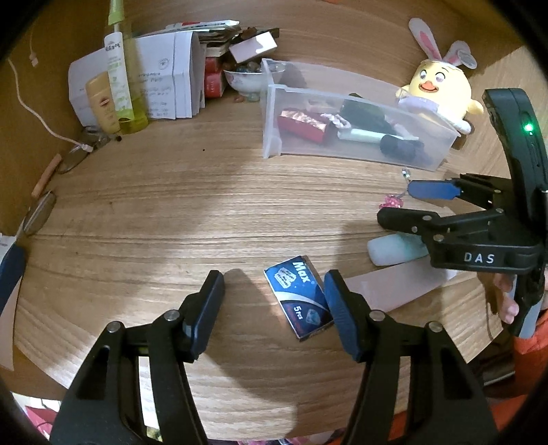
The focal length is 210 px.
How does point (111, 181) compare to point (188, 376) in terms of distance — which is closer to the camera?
point (188, 376)

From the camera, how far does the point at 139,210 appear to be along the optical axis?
156 millimetres

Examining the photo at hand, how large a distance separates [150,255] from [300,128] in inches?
6.70

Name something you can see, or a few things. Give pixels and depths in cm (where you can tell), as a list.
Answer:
- small bowl (250, 80): 27.5 cm
- tall yellow-green spray bottle (125, 82): 17.7 cm
- small blue card box (298, 301): 11.7 cm
- yellow chick plush (440, 91)
- wooden tabletop (144, 219): 15.1 cm
- white cable (41, 119)

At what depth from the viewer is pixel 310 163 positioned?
0.21 metres

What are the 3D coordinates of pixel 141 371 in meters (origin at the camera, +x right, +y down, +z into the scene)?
(-0.080, 0.090, 0.083)

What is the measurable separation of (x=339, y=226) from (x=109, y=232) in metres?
0.19

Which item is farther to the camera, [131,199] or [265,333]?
[131,199]

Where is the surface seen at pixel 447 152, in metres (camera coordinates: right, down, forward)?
(0.241, -0.095, 0.207)

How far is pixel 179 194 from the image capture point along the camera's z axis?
170 mm

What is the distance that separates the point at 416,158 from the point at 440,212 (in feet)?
0.26

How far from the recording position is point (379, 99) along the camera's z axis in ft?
0.96

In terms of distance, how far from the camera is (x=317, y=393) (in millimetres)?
87

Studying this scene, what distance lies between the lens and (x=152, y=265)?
12.8 cm

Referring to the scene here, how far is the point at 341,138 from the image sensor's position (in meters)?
0.20

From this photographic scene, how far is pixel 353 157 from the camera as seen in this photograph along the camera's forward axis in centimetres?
22.3

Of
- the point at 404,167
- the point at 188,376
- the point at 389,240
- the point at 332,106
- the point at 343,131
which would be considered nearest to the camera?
the point at 188,376
